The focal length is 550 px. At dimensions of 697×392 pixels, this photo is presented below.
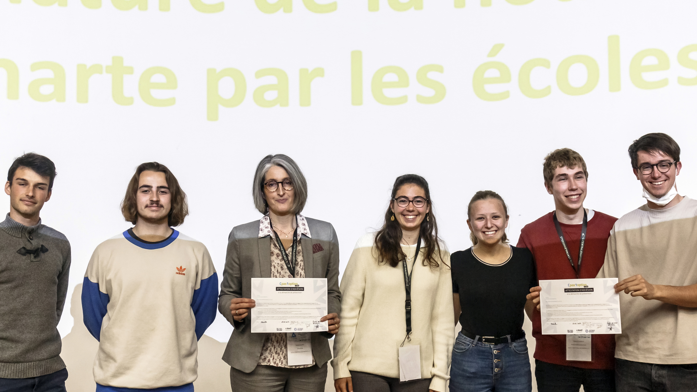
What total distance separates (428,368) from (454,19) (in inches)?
88.7

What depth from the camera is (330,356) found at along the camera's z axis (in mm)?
2491

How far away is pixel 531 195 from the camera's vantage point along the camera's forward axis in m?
3.45

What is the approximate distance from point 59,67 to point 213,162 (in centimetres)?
112

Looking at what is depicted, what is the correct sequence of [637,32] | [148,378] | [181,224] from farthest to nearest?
[637,32] > [181,224] > [148,378]

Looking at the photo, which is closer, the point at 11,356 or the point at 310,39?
the point at 11,356

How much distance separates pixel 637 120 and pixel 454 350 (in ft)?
6.43

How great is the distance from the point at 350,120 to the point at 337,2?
0.79 metres

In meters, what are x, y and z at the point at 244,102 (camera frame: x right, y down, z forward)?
(-0.67, -0.61, 3.55)

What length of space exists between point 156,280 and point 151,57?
5.76 feet

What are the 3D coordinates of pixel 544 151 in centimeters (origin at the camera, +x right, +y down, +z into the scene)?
(123, -28, 347)

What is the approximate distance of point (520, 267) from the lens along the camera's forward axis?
248 cm

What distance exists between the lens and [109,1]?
3478mm

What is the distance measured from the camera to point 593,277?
250 cm

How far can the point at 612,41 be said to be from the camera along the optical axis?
134 inches

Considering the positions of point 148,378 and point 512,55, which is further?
point 512,55

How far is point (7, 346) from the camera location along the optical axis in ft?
7.67

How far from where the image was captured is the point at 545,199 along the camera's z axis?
11.3ft

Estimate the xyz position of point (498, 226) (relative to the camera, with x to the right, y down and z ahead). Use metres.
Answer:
(0.67, 0.14, 2.46)

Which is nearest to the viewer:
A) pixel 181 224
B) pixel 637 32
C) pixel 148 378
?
pixel 148 378

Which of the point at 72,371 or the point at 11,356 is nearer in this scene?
the point at 11,356

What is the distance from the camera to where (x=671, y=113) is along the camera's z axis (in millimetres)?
3362

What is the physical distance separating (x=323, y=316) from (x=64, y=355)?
2.22m
